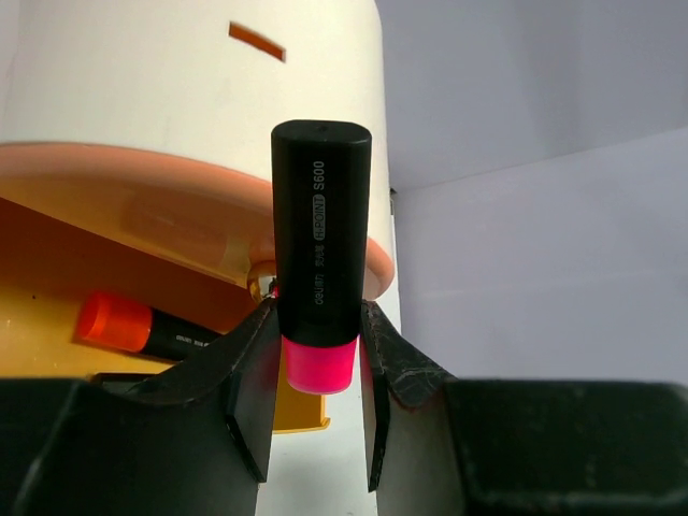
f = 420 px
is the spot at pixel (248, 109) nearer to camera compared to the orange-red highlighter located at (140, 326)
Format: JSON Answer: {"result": true}
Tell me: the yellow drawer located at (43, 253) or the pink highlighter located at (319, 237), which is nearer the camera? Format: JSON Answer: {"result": "pink highlighter"}
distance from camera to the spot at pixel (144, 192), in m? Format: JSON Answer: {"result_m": 0.131}
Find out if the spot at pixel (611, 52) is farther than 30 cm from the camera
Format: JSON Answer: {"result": true}
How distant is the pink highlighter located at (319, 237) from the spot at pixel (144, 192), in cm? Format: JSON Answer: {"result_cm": 6.0}
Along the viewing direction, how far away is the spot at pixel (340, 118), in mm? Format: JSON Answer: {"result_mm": 177}
